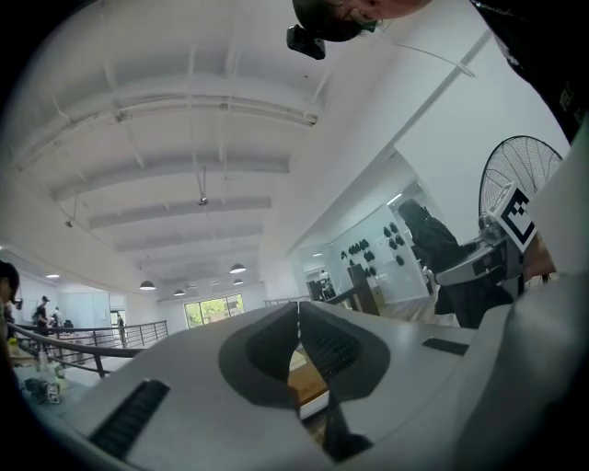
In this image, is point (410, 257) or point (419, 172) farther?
point (410, 257)

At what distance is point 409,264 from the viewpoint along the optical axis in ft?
8.360

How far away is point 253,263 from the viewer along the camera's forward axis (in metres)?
6.618

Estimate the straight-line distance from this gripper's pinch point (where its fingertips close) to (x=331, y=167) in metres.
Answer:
1.943

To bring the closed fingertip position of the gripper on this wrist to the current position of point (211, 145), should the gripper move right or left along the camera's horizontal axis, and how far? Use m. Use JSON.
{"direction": "left", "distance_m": 1.405}

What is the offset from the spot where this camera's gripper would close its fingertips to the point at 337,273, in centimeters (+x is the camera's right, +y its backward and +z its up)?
(139.0, -434.0, -126.2)

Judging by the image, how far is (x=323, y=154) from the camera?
71.83 inches

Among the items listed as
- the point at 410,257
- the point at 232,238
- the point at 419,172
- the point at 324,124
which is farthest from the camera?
the point at 232,238

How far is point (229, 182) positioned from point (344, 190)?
2.432m

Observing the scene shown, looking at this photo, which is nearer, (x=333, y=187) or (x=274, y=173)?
(x=333, y=187)

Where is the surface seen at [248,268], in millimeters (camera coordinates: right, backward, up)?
(-2264, -6475, -1645)

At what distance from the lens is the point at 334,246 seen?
15.107 ft

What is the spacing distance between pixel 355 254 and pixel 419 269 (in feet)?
5.739

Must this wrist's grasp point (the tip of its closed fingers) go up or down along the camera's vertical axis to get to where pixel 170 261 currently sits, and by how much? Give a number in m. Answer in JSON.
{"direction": "down", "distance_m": 1.034}

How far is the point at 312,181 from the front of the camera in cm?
216.3

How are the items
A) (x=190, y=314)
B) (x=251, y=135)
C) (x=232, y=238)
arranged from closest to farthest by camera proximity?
1. (x=251, y=135)
2. (x=232, y=238)
3. (x=190, y=314)

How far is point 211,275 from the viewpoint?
5962 millimetres

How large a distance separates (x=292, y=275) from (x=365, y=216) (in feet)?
8.639

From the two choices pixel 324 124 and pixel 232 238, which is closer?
pixel 324 124

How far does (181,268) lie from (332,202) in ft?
22.160

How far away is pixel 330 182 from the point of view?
1.805m

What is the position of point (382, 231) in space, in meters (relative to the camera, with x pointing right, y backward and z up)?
(2.110, -3.058, 0.075)

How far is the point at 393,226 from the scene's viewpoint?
2.799 m

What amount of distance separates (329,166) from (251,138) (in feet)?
4.570

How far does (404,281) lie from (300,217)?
111.20 inches

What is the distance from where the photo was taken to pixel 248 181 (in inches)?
116.52

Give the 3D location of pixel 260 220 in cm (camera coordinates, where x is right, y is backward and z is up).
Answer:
(-120.3, -474.1, 49.4)
